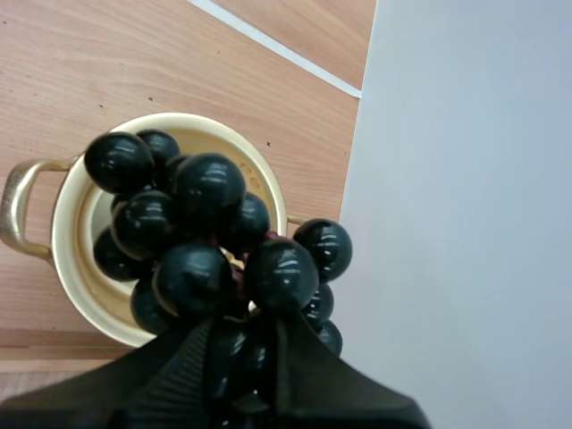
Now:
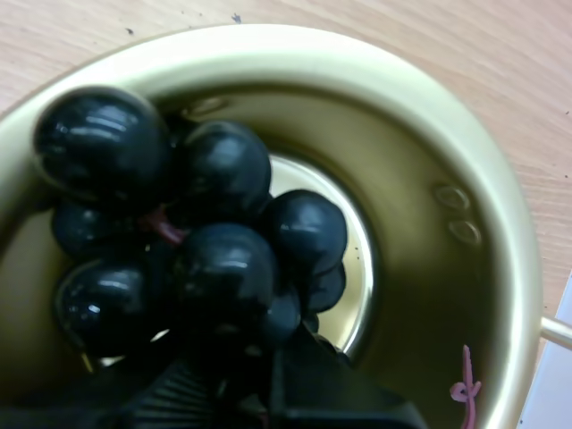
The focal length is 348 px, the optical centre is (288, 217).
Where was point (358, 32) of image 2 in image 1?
[209, 103]
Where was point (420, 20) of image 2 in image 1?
[238, 96]
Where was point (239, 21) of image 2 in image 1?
[152, 100]
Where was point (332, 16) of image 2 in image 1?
[195, 96]
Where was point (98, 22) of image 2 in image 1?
[86, 102]
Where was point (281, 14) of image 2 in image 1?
[171, 96]
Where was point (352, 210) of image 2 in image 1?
hidden
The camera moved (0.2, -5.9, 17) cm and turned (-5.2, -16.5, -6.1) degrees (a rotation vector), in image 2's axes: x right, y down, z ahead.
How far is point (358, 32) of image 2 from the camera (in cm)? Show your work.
In image 1: (209, 103)
Lens distortion: small
With the camera's turn undone = (209, 103) rotated by (5.2, 16.5, 6.1) degrees = (324, 67)
Parallax in y = 67 - 32 = 35 px
Pixels from centre = 67 - 217 = -150 px
Depth = (focal length · move down - pixels from centre · move ahead) / parallax = (348 · (-5.9) - (-150) · 17) / 35 = (-2053.2 - (-2550)) / 35 = 496.8 / 35 = 14.2 cm
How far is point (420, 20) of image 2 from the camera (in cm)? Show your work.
In image 1: (238, 96)
Lens distortion: small
With the camera's turn undone = (238, 96) rotated by (5.2, 16.5, 6.1) degrees = (354, 59)
Parallax in x = 354 - 420 = -66 px
Pixels from centre = 354 - 288 = 66 px
Depth = (focal length · move right - pixels from centre · move ahead) / parallax = (348 · 0.2 - 66 · 17) / (-66) = (69.6 - 1122) / (-66) = -1052.4 / (-66) = 15.9 cm
